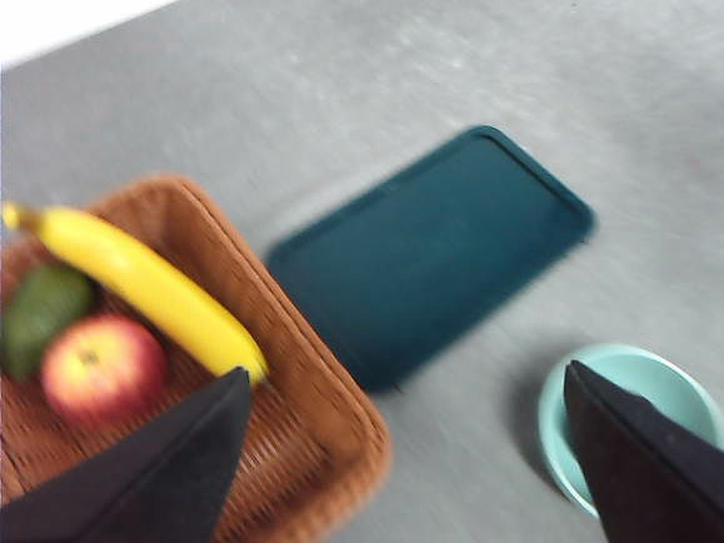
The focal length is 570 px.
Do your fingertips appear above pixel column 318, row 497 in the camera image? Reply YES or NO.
YES.

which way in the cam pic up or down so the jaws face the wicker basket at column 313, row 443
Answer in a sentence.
It has to go down to point at the wicker basket.

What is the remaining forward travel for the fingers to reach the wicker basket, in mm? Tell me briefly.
Roughly 216 millimetres.

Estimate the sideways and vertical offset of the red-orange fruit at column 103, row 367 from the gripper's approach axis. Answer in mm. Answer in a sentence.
To center the red-orange fruit at column 103, row 367 on the tool axis, the gripper moves 187 millimetres to the left and 121 millimetres down.

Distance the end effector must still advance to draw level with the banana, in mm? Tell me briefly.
About 257 millimetres.

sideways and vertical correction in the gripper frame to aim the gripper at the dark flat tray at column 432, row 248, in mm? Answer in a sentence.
To center the dark flat tray at column 432, row 248 on the tool axis, the gripper moves 18 millimetres to the right and 106 millimetres down.

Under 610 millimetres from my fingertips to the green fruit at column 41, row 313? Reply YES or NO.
YES

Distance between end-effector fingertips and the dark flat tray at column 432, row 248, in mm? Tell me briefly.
approx 373 millimetres

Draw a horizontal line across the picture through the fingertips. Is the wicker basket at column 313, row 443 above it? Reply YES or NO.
NO.

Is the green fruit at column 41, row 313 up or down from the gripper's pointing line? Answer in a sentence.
For pointing at the green fruit at column 41, row 313, the required vertical shift in the gripper's own frame is down.

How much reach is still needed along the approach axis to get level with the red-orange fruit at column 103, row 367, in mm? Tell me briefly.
About 194 millimetres.

